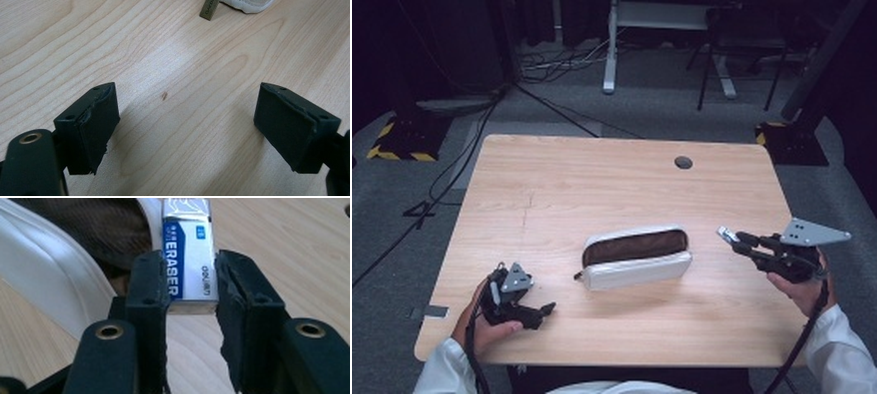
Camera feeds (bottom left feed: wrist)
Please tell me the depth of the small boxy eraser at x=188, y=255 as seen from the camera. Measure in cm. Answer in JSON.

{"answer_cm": 9.3}

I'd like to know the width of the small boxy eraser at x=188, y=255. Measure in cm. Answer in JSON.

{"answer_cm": 1.4}

